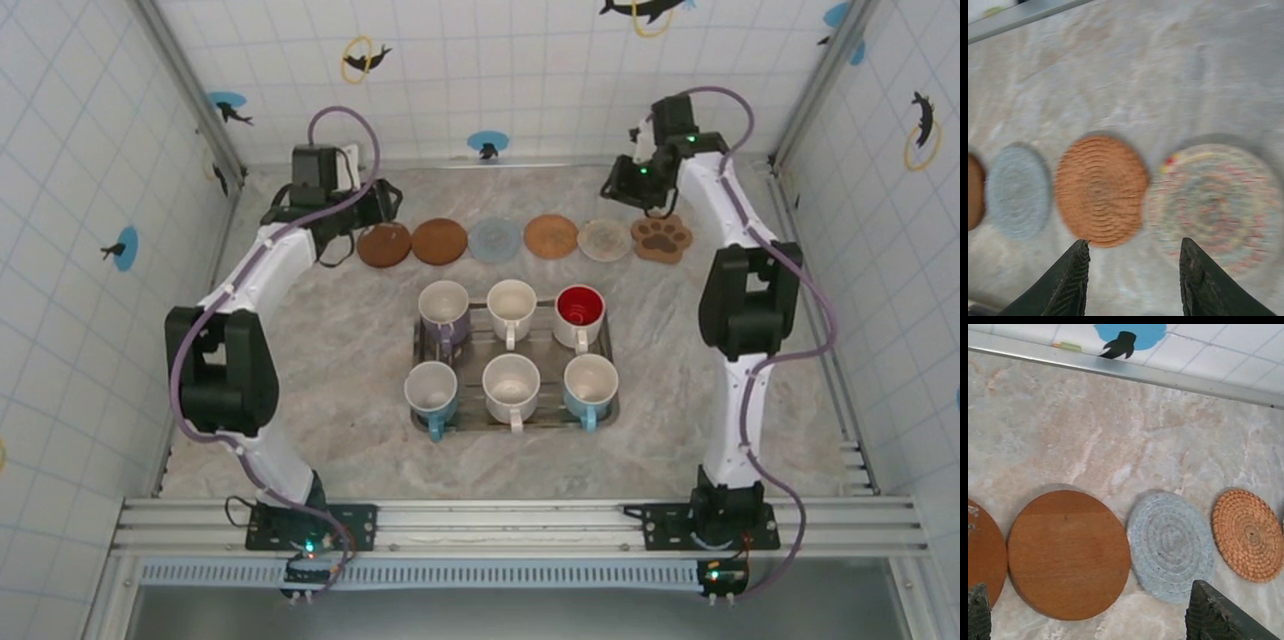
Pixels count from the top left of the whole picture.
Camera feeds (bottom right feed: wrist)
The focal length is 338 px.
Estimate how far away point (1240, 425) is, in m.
0.456
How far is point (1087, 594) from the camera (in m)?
0.274
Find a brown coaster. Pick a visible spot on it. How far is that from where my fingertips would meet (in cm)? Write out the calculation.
Where the fingertips would meet: at (1089, 600), depth ≈ 9.6 cm
Brown coaster: at (1069, 553), depth ≈ 28.0 cm
Ahead = object depth − fingertip depth = 28.0 − 9.6 = 18.4 cm
Right of the fingertips ≈ -1.4 cm
Down from the fingertips ≈ 2.5 cm
Total distance = √(ahead² + right² + down²) = √(18.4² + (-1.4)² + 2.5²) = 18.6 cm
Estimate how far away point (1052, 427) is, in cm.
33.3
